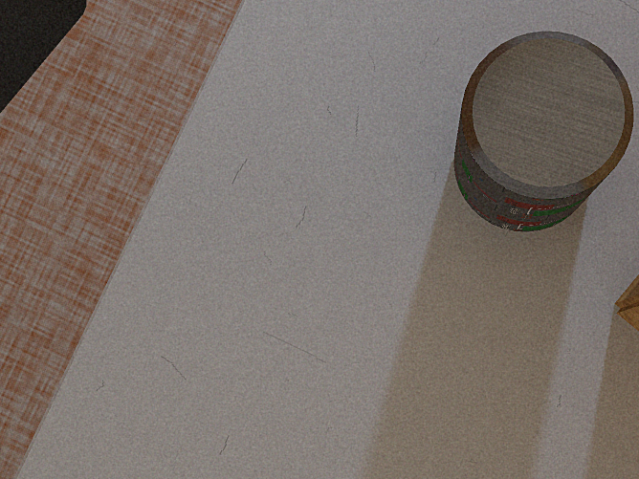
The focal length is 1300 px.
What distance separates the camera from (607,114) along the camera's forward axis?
49.5 cm

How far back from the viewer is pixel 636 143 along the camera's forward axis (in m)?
0.615

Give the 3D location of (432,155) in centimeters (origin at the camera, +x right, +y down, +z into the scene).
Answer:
(5.4, -4.0, 62.2)

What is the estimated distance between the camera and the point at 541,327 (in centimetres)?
60.9

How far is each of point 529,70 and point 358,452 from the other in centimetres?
20.9

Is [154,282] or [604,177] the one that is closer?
[604,177]

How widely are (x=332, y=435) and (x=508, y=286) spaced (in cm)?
10.9

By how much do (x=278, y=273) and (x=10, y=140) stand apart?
975mm

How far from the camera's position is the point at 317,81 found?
630 millimetres

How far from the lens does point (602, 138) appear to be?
1.622 feet

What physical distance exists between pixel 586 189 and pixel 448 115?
138 mm

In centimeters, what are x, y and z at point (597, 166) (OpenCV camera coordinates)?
(10.6, -2.8, 49.3)

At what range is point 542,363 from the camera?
60.8 cm

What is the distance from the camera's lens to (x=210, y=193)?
24.74 inches

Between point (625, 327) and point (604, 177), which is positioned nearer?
point (604, 177)

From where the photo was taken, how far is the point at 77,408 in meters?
0.622
